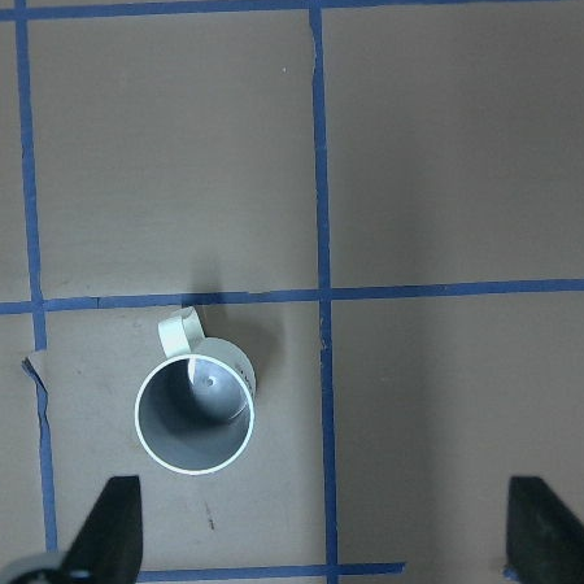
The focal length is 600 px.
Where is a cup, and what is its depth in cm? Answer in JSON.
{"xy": [194, 408], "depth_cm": 50.6}
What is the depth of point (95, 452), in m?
0.509
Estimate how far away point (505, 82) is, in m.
0.488
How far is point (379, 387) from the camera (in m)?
0.504
